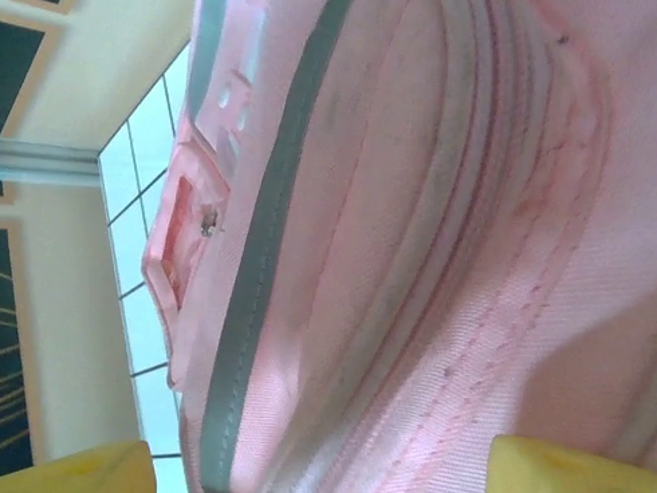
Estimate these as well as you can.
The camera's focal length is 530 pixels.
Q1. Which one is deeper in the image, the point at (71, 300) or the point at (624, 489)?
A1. The more distant is the point at (71, 300).

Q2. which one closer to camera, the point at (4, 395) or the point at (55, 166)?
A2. The nearer one is the point at (4, 395).

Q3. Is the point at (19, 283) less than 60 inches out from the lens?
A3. yes

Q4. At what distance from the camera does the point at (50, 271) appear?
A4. The point at (50, 271) sits about 26.8 inches away.

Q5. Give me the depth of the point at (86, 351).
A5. Looks like 26.6 inches.

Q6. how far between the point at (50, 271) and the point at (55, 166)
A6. About 5.7 inches.

